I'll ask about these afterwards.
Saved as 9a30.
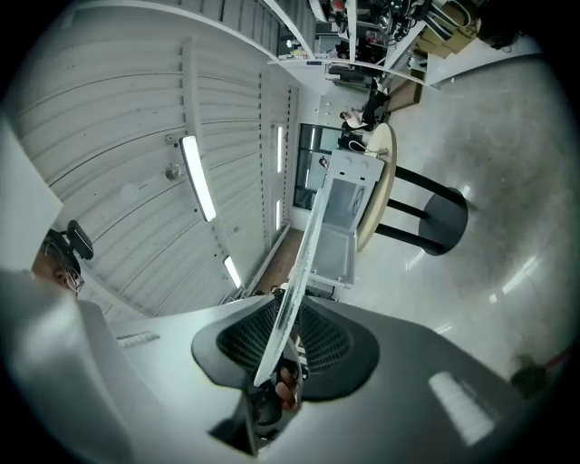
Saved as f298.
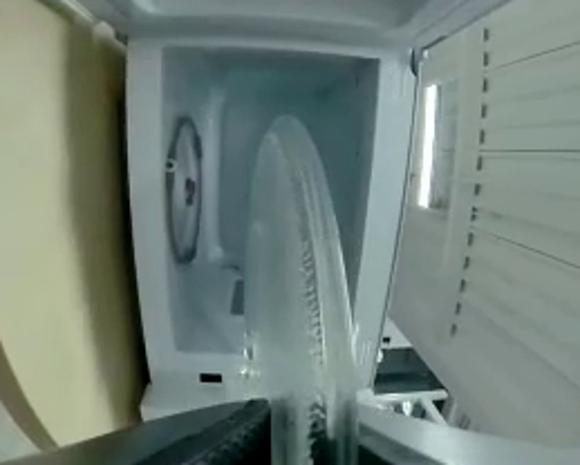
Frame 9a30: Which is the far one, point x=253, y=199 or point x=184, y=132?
Point x=253, y=199
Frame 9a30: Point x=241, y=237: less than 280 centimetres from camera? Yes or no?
No
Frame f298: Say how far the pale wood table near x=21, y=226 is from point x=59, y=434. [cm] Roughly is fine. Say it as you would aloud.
Fifteen centimetres
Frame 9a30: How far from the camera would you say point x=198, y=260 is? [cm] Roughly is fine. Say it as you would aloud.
Two hundred forty-six centimetres
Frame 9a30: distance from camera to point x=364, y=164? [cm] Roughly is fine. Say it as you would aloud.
Fifty-six centimetres
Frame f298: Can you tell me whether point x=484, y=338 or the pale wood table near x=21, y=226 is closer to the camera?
The pale wood table near x=21, y=226
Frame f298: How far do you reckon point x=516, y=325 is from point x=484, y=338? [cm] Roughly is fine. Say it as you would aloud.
Forty-five centimetres
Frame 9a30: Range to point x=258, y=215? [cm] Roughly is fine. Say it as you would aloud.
Four hundred forty-one centimetres
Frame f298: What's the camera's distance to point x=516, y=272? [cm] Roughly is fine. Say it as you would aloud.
Two hundred fifty-two centimetres
